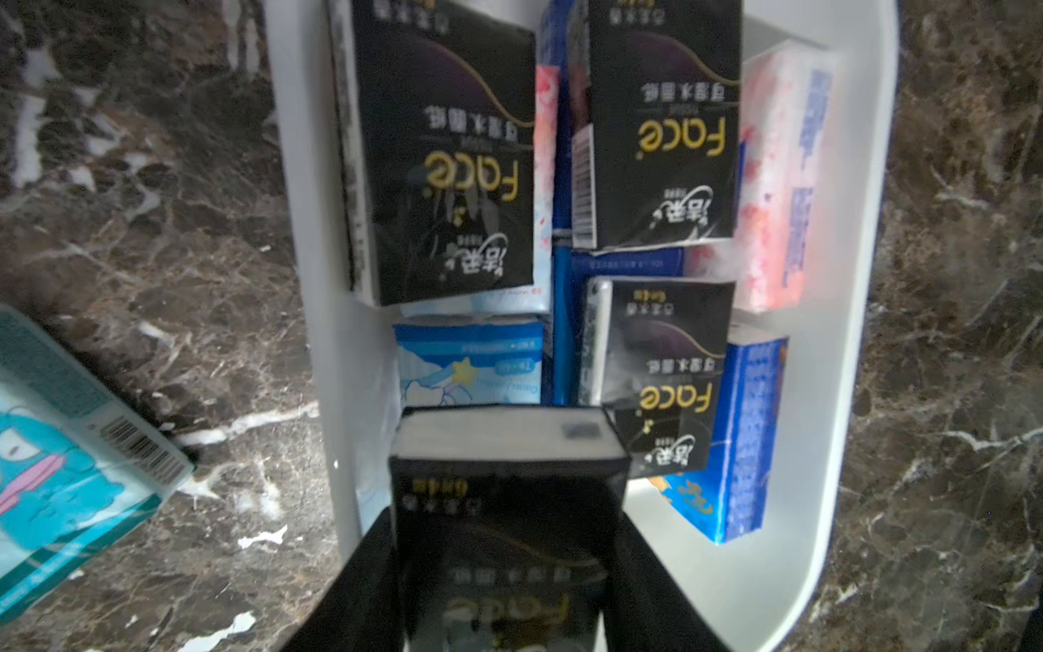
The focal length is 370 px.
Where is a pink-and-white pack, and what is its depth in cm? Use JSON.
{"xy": [784, 170], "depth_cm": 11.5}
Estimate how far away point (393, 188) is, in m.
0.084
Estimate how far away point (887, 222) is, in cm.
20.6
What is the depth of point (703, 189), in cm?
10.6
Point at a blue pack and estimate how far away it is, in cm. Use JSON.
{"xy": [746, 440], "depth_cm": 13.2}
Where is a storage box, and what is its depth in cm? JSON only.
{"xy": [847, 339], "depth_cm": 12.0}
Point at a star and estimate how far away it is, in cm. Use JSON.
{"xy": [464, 373], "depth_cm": 12.5}
